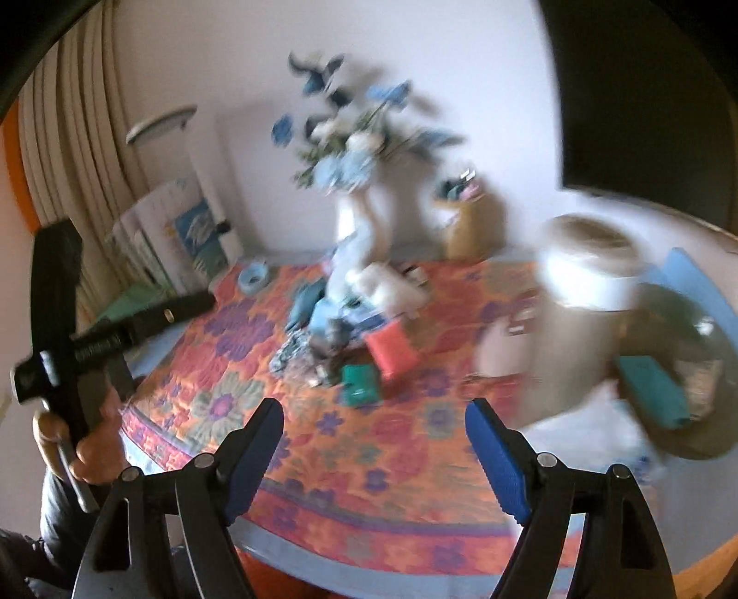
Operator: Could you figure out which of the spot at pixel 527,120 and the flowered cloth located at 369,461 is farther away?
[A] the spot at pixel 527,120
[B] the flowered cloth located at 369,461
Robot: [A] the spot at pixel 527,120
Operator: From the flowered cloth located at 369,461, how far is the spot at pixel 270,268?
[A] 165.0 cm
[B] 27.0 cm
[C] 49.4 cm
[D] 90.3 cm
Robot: [C] 49.4 cm
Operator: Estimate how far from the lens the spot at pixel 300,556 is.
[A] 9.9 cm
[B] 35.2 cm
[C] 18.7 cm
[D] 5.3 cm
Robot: [C] 18.7 cm
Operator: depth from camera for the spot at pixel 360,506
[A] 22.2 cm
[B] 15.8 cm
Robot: [A] 22.2 cm
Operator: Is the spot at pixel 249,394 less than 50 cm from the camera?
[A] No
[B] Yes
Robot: [B] Yes
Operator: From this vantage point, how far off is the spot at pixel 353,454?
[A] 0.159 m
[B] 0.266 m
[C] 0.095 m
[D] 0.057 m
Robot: [B] 0.266 m
